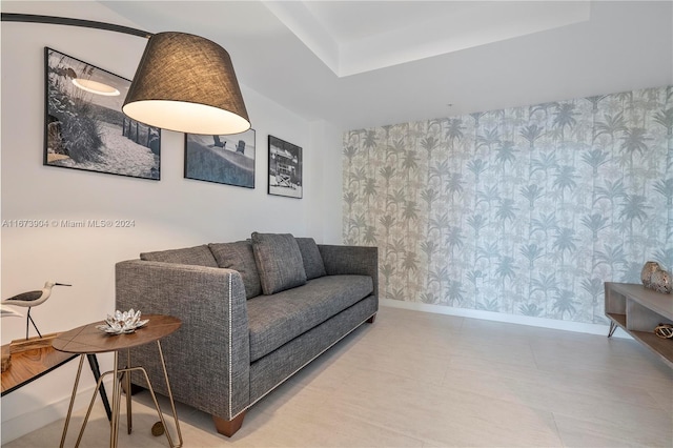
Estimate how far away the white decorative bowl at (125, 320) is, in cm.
122.3
